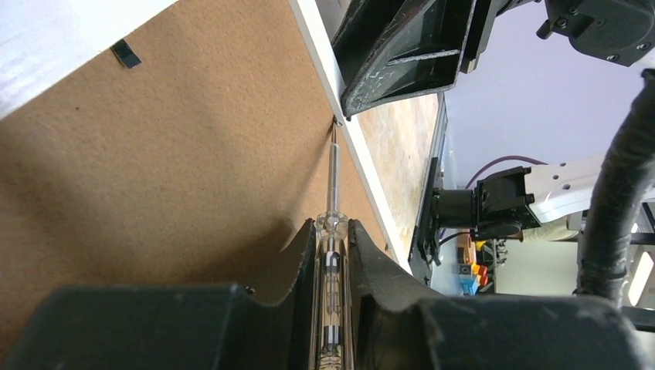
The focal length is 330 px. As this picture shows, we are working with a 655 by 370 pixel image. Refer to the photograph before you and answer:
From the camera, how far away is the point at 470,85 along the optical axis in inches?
27.94

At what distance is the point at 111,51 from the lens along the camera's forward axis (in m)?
0.086

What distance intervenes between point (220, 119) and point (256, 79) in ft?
0.094

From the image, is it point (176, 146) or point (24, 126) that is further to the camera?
point (176, 146)

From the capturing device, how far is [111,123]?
8.6 cm

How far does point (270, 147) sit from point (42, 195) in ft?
0.278

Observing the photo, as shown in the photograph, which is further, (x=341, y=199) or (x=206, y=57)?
(x=341, y=199)

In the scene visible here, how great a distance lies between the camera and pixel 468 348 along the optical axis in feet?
0.111

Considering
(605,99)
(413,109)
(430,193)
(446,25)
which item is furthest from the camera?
(605,99)

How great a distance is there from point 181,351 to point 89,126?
0.241 feet

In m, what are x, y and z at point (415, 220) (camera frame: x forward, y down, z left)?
(0.465, 0.049, -0.114)

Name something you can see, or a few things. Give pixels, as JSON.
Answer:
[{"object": "clear-handled screwdriver", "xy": [333, 173]}]

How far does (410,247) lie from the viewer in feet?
1.436

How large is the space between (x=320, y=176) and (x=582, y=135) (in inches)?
29.56

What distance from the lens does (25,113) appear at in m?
0.070

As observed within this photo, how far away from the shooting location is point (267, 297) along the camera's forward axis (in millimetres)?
71

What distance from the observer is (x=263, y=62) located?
5.61 inches

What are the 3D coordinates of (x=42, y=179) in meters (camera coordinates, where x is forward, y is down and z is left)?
(0.072, -0.001, 0.064)
